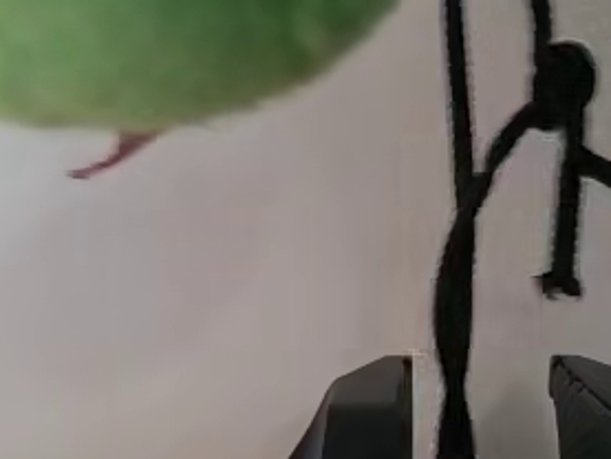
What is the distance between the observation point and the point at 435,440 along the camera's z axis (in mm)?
100

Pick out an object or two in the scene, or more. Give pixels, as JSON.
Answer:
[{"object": "dark cord", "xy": [457, 314]}]

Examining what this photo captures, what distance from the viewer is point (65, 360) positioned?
12.3cm

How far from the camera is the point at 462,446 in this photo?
9.9 centimetres

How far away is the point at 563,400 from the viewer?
0.089 meters
